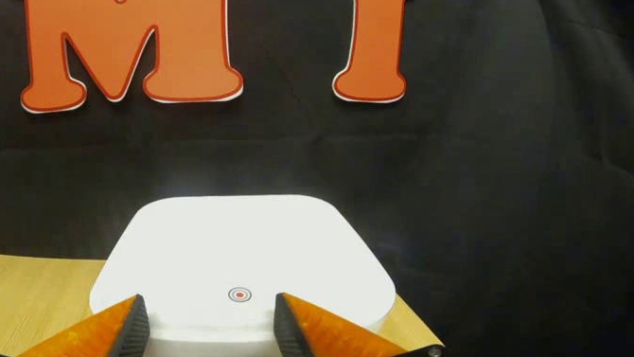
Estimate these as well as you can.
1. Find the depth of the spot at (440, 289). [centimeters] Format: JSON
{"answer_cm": 70.5}
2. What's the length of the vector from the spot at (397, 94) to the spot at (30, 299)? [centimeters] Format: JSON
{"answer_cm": 79.9}
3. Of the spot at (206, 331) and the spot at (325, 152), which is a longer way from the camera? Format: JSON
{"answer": "spot at (325, 152)"}
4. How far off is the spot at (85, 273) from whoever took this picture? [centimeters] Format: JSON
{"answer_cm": 43.2}
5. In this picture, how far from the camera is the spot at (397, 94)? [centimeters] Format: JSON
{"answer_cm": 54.1}
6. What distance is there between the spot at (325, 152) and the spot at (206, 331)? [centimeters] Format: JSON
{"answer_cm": 43.8}
